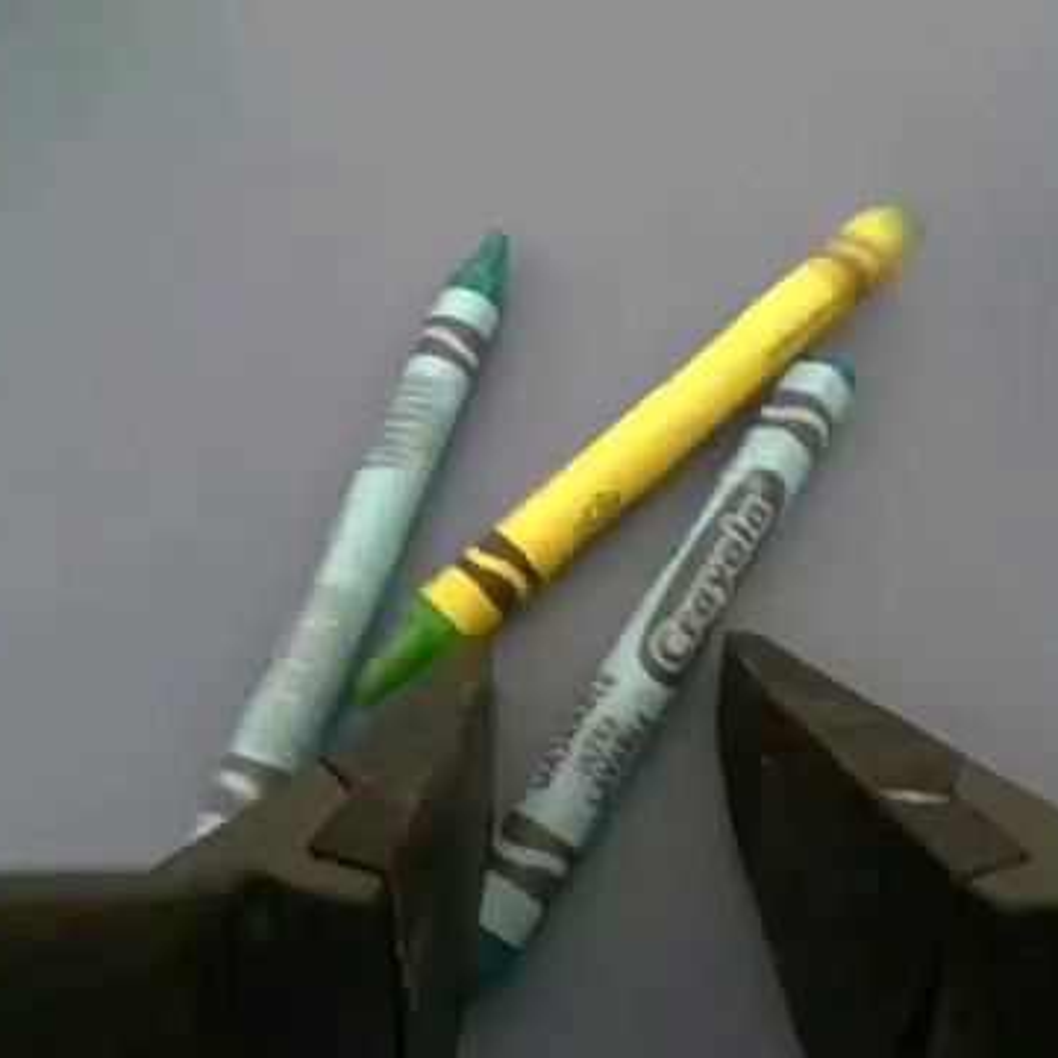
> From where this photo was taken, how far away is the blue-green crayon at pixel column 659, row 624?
10.9 centimeters
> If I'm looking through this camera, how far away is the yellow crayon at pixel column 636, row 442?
11.6 centimeters
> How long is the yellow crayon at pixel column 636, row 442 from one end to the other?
9.6 centimeters
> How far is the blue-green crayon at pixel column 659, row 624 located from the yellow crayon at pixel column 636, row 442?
2.2 centimeters
